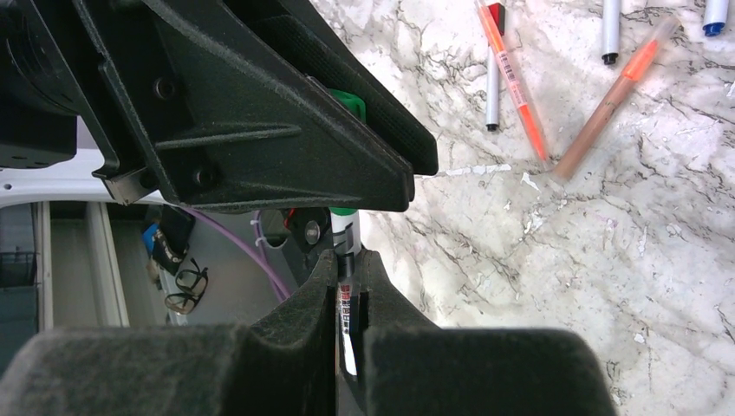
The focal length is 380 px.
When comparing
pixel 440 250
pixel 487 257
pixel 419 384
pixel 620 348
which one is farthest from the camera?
pixel 440 250

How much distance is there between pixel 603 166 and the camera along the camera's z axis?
0.261m

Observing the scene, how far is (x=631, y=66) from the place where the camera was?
24.4cm

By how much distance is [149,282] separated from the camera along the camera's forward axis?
2172mm

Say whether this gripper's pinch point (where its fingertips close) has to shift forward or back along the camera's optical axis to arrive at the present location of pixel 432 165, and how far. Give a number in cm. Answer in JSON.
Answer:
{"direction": "back", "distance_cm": 3.4}

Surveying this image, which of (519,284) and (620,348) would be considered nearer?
(620,348)

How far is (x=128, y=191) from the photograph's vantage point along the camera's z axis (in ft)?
0.402

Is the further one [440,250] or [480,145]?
[440,250]

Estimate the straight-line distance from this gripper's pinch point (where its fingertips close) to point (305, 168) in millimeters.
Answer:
50

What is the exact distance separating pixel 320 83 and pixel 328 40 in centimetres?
1.8

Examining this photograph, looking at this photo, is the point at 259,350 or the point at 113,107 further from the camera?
the point at 113,107

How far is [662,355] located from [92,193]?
51.0 cm

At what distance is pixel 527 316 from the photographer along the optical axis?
0.295m

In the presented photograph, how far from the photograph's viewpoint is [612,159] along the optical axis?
25.7 centimetres

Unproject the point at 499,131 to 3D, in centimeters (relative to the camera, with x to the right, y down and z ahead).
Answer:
(10.9, -6.7, 31.6)

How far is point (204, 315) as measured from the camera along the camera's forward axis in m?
0.721

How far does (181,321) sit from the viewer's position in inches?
31.78

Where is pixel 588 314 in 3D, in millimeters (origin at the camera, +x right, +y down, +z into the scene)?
(155, 74, 265)

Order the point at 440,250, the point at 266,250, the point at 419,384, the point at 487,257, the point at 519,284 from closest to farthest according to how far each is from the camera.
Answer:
the point at 419,384
the point at 519,284
the point at 487,257
the point at 440,250
the point at 266,250

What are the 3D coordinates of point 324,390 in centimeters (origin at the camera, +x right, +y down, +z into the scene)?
(-0.8, 3.0, 6.3)

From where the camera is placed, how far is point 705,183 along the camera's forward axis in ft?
0.730

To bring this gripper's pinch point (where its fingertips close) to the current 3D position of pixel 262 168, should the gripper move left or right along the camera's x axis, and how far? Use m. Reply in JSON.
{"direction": "left", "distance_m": 0.028}

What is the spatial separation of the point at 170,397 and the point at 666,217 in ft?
0.950

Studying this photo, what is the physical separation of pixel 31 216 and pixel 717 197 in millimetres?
2695

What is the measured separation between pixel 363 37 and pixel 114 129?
0.371 m

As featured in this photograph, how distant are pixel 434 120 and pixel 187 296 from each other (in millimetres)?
623

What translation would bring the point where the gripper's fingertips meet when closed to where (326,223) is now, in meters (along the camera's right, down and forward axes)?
(-0.048, -0.003, 0.319)
